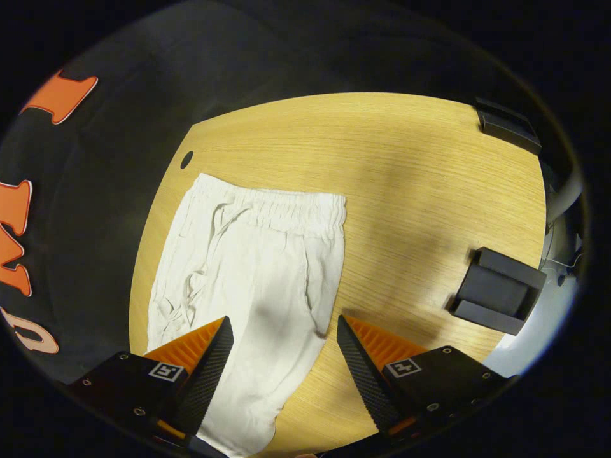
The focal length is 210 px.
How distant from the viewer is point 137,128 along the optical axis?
353 millimetres

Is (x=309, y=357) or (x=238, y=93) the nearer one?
(x=309, y=357)

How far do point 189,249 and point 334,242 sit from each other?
23.2 cm

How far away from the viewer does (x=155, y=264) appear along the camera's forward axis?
364 mm

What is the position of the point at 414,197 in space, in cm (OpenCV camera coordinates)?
(9.6, -3.1, 15.8)

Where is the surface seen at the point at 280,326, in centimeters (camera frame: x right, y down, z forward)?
(-2.2, 10.6, 17.4)

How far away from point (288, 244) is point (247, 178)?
0.14 metres

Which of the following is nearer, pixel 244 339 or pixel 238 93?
pixel 244 339

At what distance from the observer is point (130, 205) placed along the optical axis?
1.382ft

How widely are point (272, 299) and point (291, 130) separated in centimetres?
24.6

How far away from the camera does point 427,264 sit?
13.9 centimetres

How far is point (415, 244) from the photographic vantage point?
14.8 centimetres

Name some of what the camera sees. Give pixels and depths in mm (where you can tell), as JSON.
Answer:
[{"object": "wooden table", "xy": [411, 190], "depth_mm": 160}, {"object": "elastic waist", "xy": [278, 207], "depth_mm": 219}, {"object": "black holder", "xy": [498, 289]}]

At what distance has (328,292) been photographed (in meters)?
0.17

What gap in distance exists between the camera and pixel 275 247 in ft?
0.67

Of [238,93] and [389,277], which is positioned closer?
[389,277]

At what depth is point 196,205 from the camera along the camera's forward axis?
11.94 inches

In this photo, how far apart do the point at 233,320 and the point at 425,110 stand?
1.176 ft
